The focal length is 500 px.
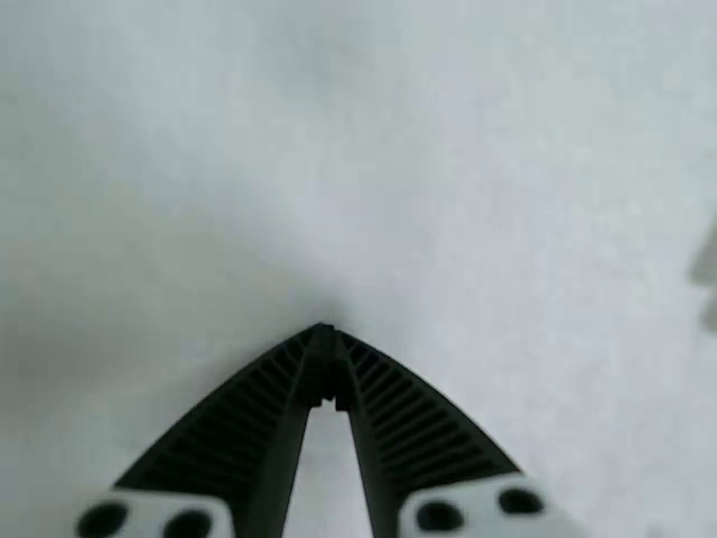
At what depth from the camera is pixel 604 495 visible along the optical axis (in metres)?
0.181

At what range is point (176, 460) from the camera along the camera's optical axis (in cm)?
8.8

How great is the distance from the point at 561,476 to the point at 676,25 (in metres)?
0.149

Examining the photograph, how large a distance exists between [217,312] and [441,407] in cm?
8.7

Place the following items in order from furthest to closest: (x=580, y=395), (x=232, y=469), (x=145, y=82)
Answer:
1. (x=580, y=395)
2. (x=145, y=82)
3. (x=232, y=469)

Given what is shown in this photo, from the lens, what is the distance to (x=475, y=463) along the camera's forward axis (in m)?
0.087

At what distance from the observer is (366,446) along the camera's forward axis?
3.70 inches

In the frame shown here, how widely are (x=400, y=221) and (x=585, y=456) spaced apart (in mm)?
105

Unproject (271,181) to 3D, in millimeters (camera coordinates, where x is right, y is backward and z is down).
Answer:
(-27, -154, -27)

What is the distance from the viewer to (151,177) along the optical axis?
152 mm

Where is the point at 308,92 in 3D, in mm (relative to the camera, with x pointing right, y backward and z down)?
(-15, -149, -52)

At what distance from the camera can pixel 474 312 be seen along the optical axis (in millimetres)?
165

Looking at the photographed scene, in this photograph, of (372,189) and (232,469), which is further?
(372,189)

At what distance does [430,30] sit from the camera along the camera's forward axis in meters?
0.147

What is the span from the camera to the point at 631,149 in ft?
0.515

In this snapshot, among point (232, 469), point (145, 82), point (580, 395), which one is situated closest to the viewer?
point (232, 469)

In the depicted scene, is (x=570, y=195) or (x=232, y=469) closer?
(x=232, y=469)

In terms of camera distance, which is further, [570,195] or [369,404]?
[570,195]

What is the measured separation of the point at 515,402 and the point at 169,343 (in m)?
0.116

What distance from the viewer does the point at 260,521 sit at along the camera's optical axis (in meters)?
0.083

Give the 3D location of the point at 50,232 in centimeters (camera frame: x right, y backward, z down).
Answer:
(-9.3, -15.4, -1.1)

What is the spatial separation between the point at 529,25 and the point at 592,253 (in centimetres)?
7.2

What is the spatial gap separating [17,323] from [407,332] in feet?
0.405
